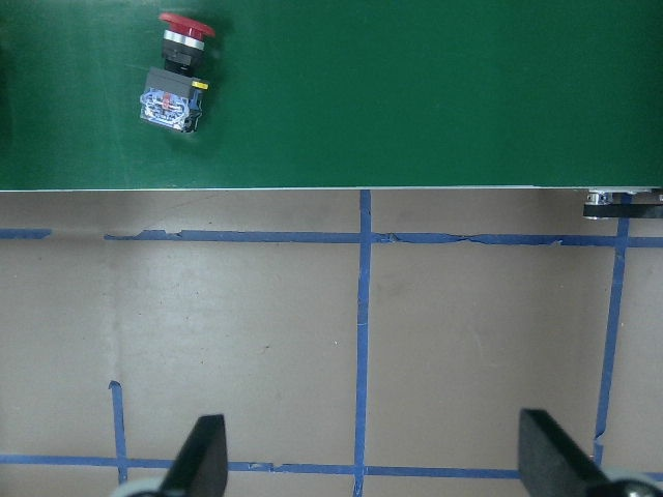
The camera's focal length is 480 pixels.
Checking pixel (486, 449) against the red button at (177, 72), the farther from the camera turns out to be pixel (486, 449).
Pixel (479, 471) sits 19.2in from the camera.
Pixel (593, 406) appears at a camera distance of 18.7in.
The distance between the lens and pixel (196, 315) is 18.6in.
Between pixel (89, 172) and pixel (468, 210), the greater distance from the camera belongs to pixel (468, 210).
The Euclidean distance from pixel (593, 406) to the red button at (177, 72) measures 19.1in.
